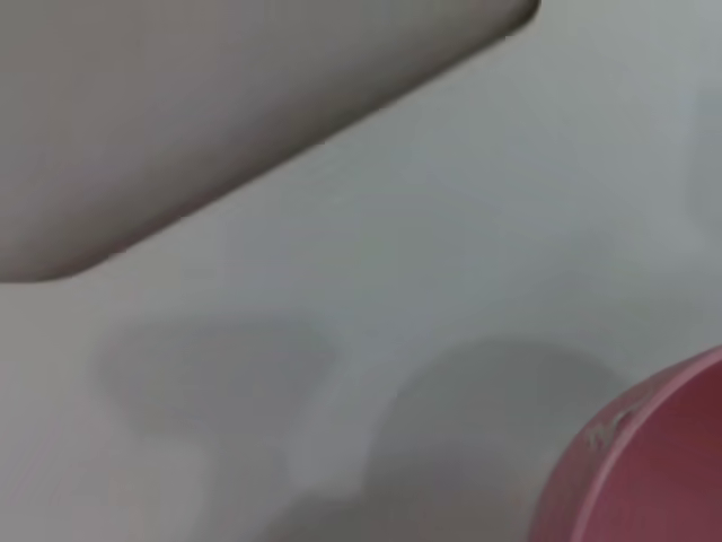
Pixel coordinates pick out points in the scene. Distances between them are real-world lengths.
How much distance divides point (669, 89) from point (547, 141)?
0.085 meters

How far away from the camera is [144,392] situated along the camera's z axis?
11.63 inches

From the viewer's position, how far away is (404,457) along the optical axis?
28.9cm

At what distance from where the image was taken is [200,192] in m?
0.378

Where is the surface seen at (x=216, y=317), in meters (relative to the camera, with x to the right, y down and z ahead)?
(-0.063, 0.020, 0.313)

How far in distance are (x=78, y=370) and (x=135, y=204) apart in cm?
9.5

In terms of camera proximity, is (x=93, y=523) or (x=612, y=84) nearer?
(x=93, y=523)

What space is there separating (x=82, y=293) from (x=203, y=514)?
0.116 m

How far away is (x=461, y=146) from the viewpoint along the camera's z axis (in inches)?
14.44

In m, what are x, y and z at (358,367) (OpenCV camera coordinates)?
(0.002, 0.042, 0.306)

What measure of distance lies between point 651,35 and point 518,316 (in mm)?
211

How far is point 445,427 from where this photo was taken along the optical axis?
297 mm

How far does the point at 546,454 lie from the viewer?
29.4 centimetres

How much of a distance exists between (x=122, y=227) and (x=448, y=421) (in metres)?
0.194

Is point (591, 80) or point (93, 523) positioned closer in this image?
point (93, 523)

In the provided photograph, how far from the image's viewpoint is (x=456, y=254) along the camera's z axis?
0.336 metres

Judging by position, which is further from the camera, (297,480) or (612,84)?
(612,84)

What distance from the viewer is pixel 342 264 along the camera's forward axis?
0.330 meters

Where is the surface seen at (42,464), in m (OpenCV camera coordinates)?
(-0.125, 0.077, 0.279)

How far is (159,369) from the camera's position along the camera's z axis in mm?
300

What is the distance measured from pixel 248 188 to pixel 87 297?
0.305ft
